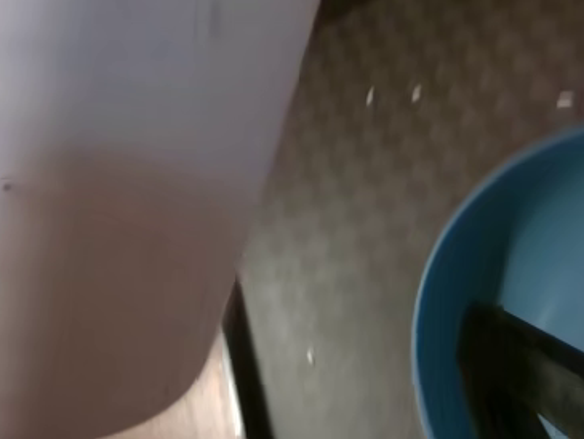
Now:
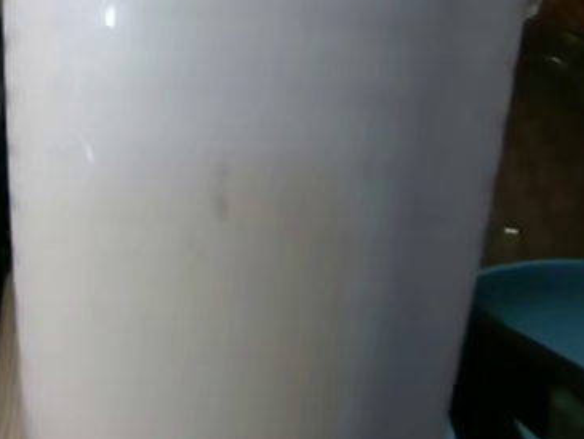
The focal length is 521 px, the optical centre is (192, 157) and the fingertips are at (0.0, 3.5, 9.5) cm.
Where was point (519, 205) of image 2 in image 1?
[568, 71]
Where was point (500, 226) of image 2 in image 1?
[551, 98]
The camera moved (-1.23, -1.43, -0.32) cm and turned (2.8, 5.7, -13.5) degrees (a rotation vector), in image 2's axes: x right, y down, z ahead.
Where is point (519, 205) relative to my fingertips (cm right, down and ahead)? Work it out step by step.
Same point in image 1: (568, 71)
Lens distortion: small
With the camera's turn undone = (568, 71) rotated by (-2.8, -5.7, 13.5) degrees = (500, 179)
Disparity in y = 179 - 205 = -26 px
Pixels from centre = 179 - 157 = 22 px
Depth = (focal length * move down - pixels from centre * move ahead) / disparity = (521 * (-1.43) - 22 * (-0.32)) / (-26) = (-745.03 - (-7.04)) / (-26) = -737.99 / (-26) = 28.4 cm
Right of the camera ≈ 18.0 cm
Down from the camera ≈ 2.7 cm
From the fingertips = (right, down, depth) - fingertips = (18.0, 2.7, 28.4) - (0.0, 3.5, 9.5) = (18.0, -0.8, 18.9) cm
Between the fingers? no
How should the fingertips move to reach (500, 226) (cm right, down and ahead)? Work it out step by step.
Same point in image 1: (551, 98)
Lens distortion: small
With the camera's turn undone = (551, 98) rotated by (-2.8, -5.7, 13.5) degrees = (480, 200)
Disparity in y = 200 - 226 = -26 px
Pixels from centre = 200 - 157 = 43 px
Depth = (focal length * move down - pixels from centre * move ahead) / disparity = (521 * (-1.43) - 43 * (-0.32)) / (-26) = (-745.03 - (-13.76)) / (-26) = -731.27 / (-26) = 28.1 cm
Right of the camera ≈ 16.8 cm
Down from the camera ≈ 3.8 cm
From the fingertips = (right, down, depth) - fingertips = (16.8, 3.8, 28.1) - (0.0, 3.5, 9.5) = (16.8, 0.3, 18.6) cm
Between the fingers? no
